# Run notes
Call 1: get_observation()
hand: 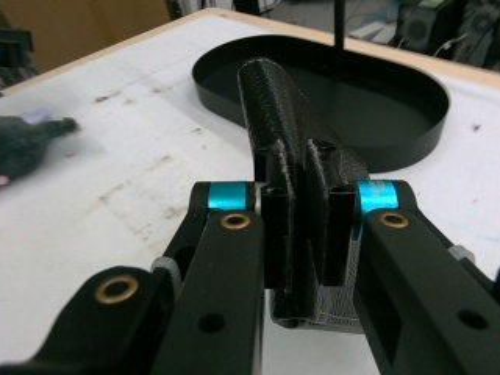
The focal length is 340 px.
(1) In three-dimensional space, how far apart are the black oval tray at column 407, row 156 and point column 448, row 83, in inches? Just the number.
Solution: 6.3
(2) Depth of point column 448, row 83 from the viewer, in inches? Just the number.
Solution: 14.4
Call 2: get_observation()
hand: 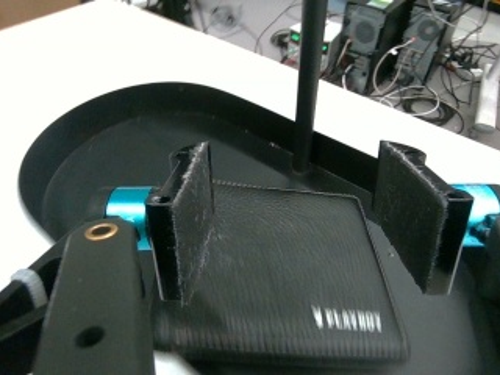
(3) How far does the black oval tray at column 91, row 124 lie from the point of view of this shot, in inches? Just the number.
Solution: 10.1
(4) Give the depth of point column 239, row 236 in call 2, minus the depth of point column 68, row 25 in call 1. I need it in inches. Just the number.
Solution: -53.5
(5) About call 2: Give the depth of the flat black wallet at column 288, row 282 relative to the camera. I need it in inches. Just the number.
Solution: 6.6
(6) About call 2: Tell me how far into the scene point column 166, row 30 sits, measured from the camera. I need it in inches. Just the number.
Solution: 15.6
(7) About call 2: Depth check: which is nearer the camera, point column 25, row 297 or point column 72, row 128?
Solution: point column 25, row 297
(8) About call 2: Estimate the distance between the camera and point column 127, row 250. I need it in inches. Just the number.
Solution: 2.7
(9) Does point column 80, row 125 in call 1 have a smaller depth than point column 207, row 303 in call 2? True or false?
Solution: false
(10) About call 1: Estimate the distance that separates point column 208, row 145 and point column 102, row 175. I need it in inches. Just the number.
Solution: 4.2
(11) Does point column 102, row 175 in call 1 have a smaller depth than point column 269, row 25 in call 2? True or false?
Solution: true
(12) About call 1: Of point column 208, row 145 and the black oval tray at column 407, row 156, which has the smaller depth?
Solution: black oval tray at column 407, row 156
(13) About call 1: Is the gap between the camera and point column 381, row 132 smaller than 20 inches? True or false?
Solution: true
